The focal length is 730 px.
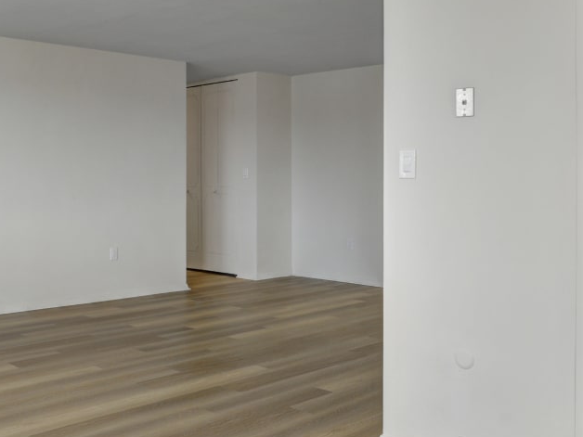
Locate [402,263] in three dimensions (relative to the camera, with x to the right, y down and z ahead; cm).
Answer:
(44, 18, 313)

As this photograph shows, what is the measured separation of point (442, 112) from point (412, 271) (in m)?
0.65

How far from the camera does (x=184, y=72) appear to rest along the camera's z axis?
760cm

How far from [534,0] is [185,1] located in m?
2.74

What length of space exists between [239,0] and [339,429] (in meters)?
2.87

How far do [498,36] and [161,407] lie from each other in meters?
2.33

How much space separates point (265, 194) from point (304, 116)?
3.46 feet

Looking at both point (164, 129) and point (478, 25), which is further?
point (164, 129)

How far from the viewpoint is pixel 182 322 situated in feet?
19.4

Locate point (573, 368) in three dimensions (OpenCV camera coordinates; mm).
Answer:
(949, 508, 2718)

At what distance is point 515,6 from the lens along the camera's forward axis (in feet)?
9.12

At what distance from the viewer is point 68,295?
660 centimetres

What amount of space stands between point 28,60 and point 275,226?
360cm

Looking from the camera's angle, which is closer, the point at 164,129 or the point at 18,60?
the point at 18,60

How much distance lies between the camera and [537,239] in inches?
109

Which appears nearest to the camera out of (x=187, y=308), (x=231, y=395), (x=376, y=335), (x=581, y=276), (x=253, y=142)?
(x=581, y=276)

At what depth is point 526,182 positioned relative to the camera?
9.14 ft

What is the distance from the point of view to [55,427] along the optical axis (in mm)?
3341

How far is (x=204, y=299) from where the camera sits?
7.10m

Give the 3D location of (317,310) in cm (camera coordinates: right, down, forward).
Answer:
(19, 79, 658)

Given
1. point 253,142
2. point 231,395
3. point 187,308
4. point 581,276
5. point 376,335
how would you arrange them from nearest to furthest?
point 581,276 < point 231,395 < point 376,335 < point 187,308 < point 253,142

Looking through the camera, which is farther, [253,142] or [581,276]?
[253,142]

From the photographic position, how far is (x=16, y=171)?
6.13 metres
